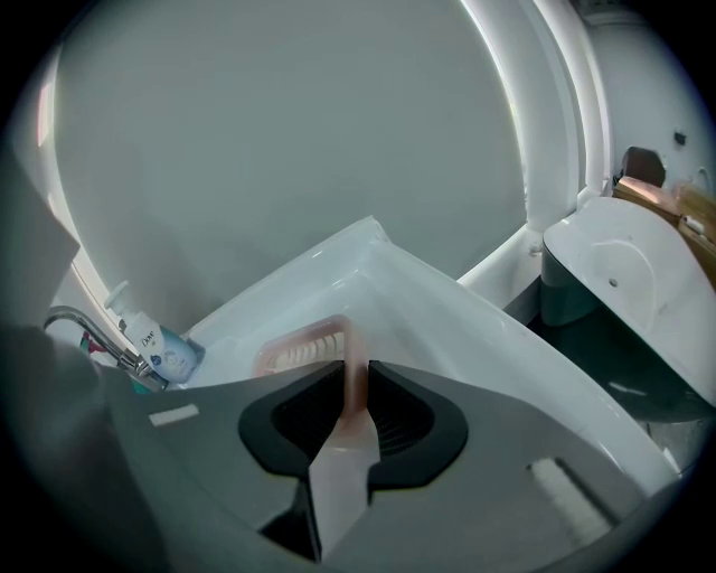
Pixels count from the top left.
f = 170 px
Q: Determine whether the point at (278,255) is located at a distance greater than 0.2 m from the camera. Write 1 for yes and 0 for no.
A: 1
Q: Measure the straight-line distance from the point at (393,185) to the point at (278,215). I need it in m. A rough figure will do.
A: About 0.25 m apart.
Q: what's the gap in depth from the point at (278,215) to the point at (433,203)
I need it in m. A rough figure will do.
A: Just about 0.07 m.
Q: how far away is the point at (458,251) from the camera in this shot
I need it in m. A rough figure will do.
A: Looks like 0.44 m.
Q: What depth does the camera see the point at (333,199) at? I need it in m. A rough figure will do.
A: That's 0.32 m.
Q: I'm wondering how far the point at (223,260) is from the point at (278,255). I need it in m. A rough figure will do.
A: Looks like 0.12 m.
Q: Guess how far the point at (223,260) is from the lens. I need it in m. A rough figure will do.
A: I'd estimate 0.30 m.
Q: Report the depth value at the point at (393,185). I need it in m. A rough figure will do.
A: 0.34 m from the camera.
